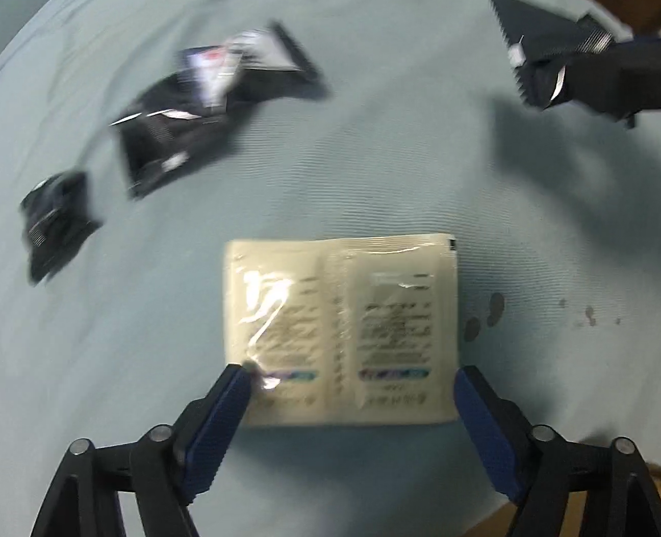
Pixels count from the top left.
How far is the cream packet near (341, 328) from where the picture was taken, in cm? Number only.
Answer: 11.5
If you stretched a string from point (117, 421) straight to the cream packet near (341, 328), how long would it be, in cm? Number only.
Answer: 12.4
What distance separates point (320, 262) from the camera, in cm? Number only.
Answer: 11.9
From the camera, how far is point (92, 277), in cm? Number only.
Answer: 13.0
